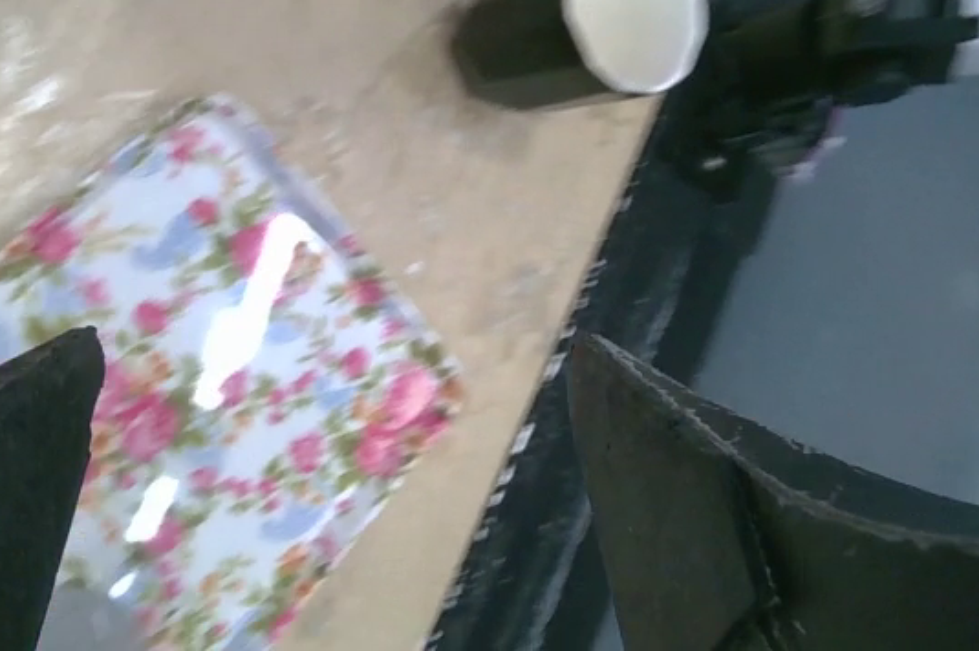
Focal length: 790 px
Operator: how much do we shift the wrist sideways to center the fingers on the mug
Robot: About 97 mm to the right, I think.
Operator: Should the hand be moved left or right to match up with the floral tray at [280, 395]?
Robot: Looks like left.
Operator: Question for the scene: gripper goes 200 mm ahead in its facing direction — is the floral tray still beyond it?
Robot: No.
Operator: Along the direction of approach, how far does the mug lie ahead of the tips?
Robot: 205 mm ahead.
